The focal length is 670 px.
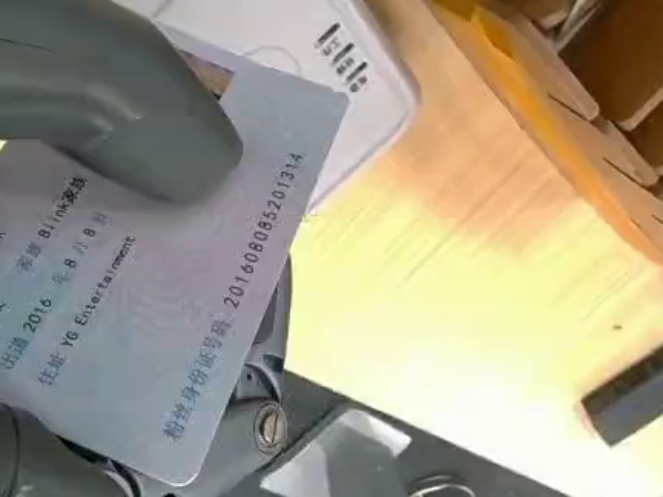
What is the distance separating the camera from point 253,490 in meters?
1.845

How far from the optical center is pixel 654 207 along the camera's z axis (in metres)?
0.207

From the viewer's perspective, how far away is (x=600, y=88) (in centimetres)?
19.4

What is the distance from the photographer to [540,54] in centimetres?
17.4
